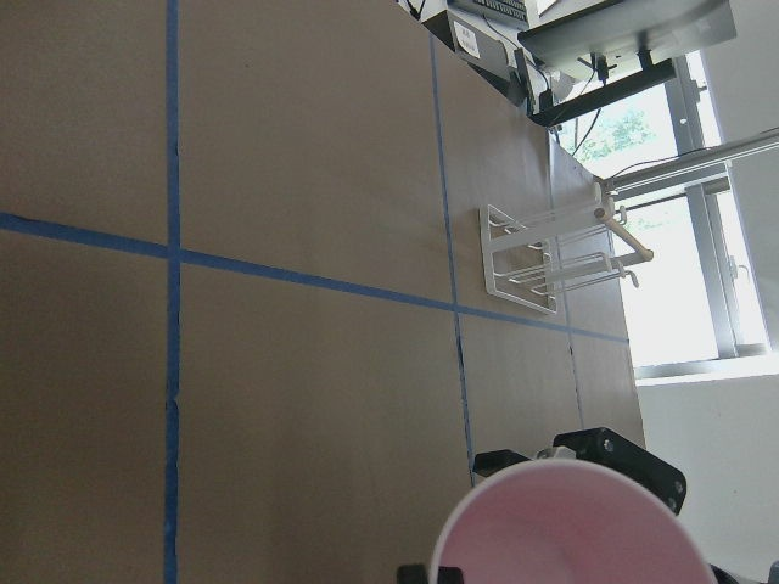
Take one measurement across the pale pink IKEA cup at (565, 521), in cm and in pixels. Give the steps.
Real size ≈ 9.5 cm
Endpoints: (447, 521), (677, 521)
Apparent size = 677 - 447 = 230 px
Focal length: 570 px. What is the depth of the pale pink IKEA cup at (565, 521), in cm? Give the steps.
Depth = focal length · real size / apparent size = 570 · 9.5 / 230 = 23.5 cm
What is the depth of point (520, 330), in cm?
85.9
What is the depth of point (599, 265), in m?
0.819
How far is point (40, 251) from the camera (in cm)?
33.4
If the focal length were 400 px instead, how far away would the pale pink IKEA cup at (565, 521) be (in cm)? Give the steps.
Depth = focal length · real size / apparent size = 400 · 9.5 / 230 = 16.5 cm
